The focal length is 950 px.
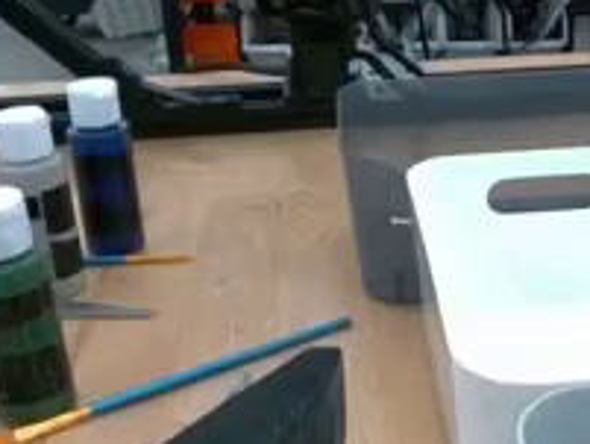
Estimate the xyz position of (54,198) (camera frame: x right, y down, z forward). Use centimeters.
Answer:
(-11.9, -1.2, 50.1)

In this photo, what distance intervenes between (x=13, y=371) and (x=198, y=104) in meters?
0.388

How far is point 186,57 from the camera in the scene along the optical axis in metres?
2.908

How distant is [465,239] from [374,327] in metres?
0.063

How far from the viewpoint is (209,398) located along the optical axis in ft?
1.392

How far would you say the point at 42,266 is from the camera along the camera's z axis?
1.310ft

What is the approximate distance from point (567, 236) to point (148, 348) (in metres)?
0.211

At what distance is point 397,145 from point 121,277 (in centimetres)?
17.9

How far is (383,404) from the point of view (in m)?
0.408

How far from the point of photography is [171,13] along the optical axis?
9.349ft

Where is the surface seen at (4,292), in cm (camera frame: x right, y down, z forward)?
(-11.2, 2.8, 38.9)

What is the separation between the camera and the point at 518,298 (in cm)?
46.2

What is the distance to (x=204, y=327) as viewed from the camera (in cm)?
48.3

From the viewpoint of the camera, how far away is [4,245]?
0.386m

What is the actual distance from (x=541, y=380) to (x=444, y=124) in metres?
0.326

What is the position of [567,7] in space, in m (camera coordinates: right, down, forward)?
(0.725, -0.567, 2.428)

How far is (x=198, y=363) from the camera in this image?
0.451m
